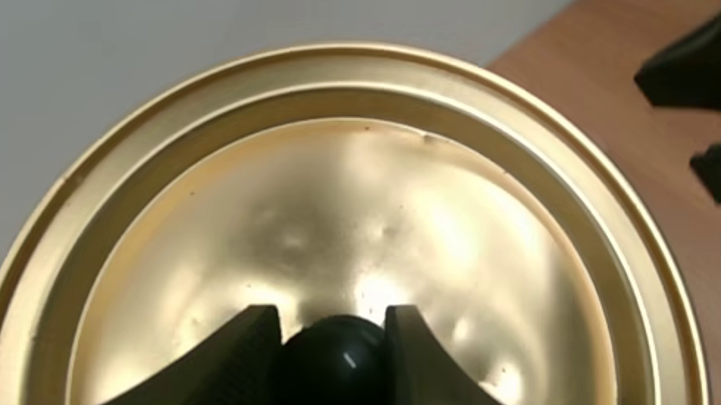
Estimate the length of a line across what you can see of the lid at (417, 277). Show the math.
Real size ≈ 16.2 cm
Edge pixels: (20, 234), (690, 308)
Apparent size = sqrt((690 - 20)^2 + (308 - 234)^2) = 674 px
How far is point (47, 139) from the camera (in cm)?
35.5
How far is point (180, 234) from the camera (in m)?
0.153
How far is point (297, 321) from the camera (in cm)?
14.8
